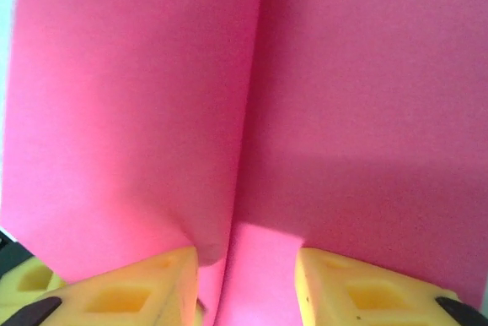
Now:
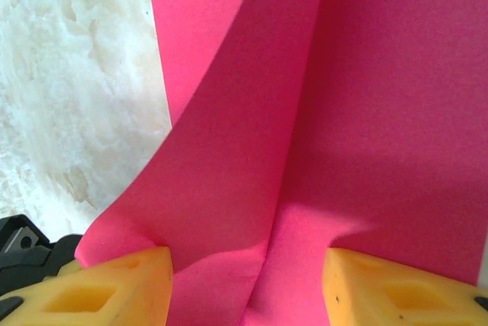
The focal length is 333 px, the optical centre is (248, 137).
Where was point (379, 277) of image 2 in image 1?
on the gripper
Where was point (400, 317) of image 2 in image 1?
on the gripper
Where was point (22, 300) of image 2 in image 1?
on the gripper
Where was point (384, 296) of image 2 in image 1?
on the gripper
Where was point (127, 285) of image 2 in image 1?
on the gripper
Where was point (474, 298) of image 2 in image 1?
on the gripper
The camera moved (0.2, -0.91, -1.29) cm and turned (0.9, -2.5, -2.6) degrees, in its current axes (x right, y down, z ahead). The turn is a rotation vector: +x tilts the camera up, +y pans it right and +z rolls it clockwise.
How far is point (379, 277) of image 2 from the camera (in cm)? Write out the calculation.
Match in image 1: it moves with the camera, so can't triangulate
Estimated depth ~ 7.1 cm
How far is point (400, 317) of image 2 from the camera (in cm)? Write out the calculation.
Match in image 1: it moves with the camera, so can't triangulate
Estimated depth ~ 5.7 cm
